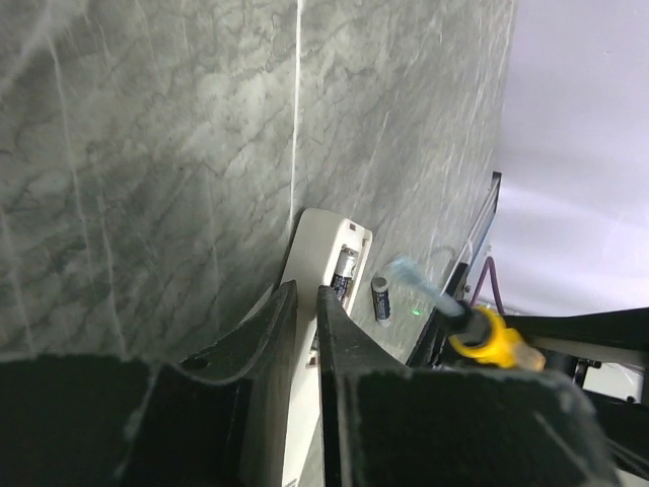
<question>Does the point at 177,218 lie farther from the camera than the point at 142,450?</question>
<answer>yes</answer>
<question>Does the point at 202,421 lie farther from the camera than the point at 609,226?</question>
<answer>no</answer>
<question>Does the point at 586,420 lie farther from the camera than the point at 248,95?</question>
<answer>no</answer>
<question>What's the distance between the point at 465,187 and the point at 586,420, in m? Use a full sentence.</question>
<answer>The real-world distance between the point at 465,187 and the point at 586,420 is approximately 0.426 metres.</answer>
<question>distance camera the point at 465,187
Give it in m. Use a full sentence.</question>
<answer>Seen from the camera, the point at 465,187 lies at a depth of 0.429 metres.</answer>
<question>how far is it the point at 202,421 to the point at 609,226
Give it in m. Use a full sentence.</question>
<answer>The segment joining the point at 202,421 and the point at 609,226 has a length of 0.679 metres.</answer>
